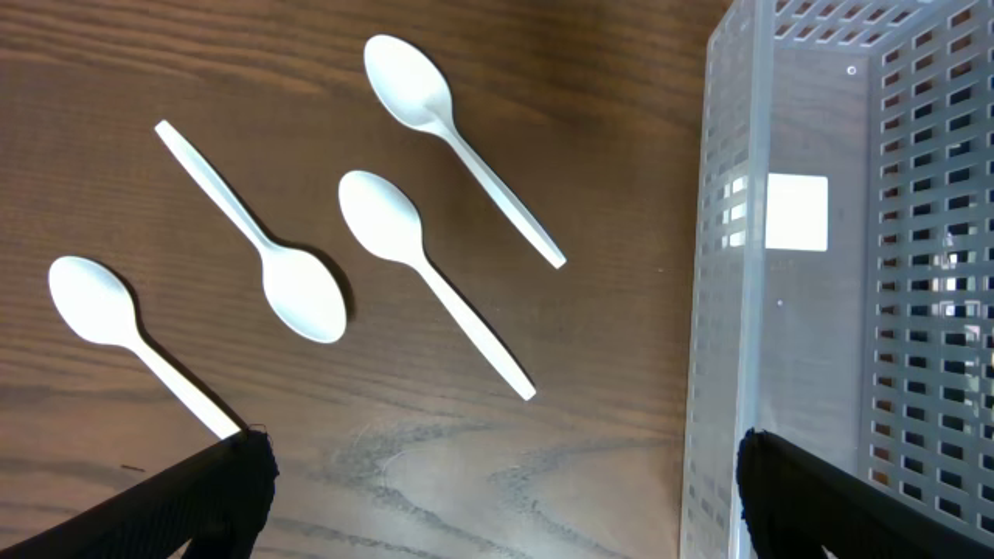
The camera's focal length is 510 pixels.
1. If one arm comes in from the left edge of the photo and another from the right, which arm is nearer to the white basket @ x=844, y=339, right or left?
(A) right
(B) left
A
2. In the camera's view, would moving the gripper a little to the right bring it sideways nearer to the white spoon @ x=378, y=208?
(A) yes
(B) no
B
